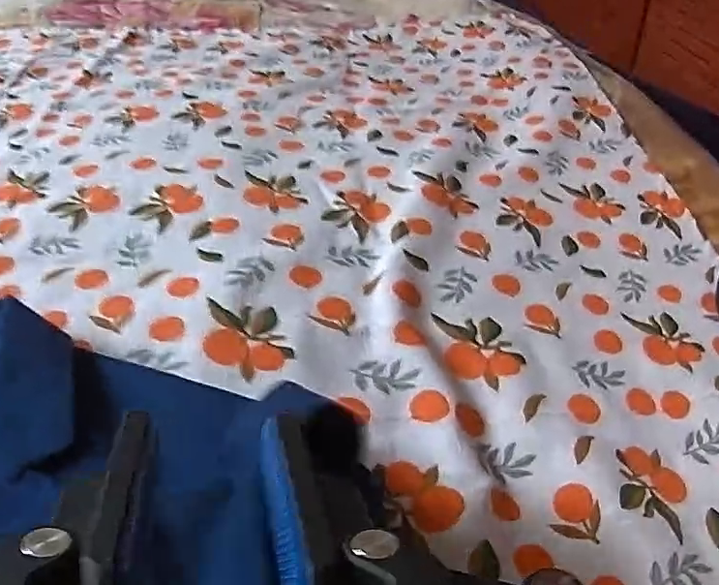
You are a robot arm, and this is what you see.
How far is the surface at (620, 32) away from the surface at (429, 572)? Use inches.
Straight line: 45.7in.
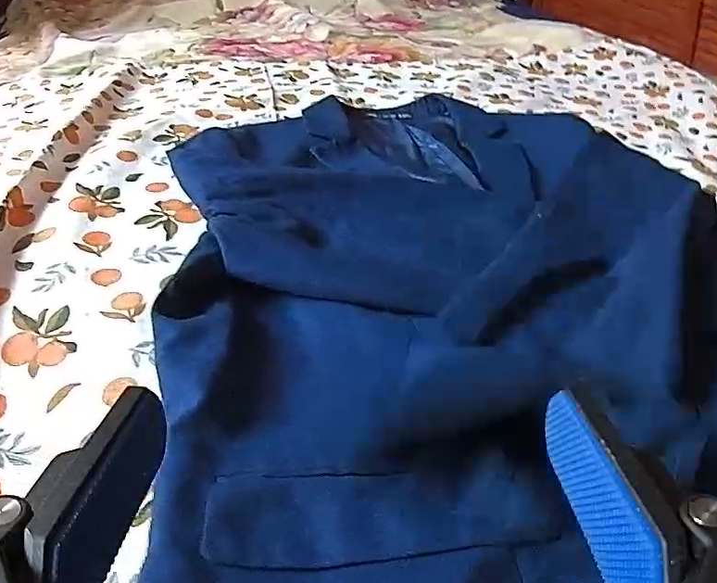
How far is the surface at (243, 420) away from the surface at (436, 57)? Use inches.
Straight line: 30.0in.
